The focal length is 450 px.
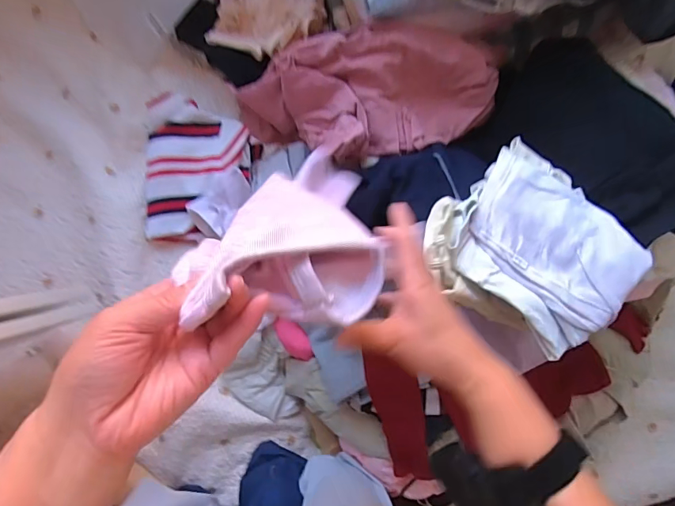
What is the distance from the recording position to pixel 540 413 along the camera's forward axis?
1.033ft

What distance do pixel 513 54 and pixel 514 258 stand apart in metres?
0.450

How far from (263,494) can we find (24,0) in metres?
1.005

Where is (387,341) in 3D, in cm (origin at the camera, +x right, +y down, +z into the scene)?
(3.7, 6.6, 33.3)

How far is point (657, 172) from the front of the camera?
594 mm

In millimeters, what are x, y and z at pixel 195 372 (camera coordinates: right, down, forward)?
(-78, 66, 246)

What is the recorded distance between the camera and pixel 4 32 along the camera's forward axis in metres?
0.842

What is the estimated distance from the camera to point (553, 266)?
22.30 inches

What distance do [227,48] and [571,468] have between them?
776 mm

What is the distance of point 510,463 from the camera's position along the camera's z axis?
30.0 cm

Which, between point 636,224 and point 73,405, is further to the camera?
point 636,224

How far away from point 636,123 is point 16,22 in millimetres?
1076

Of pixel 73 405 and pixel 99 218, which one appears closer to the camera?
pixel 73 405

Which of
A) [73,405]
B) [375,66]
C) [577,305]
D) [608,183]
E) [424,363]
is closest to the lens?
[73,405]

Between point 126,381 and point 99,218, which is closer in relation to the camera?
point 126,381

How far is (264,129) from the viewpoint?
85.3cm

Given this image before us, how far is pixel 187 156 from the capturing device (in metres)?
0.820

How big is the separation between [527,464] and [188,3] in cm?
80.6

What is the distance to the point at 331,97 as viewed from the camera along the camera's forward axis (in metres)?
0.736

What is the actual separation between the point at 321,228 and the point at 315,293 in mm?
59

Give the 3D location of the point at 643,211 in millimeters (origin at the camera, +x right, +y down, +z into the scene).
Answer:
(406, -55, 592)

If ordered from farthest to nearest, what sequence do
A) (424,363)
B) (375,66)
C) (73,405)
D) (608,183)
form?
1. (375,66)
2. (608,183)
3. (424,363)
4. (73,405)

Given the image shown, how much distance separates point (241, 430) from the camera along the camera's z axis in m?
0.870
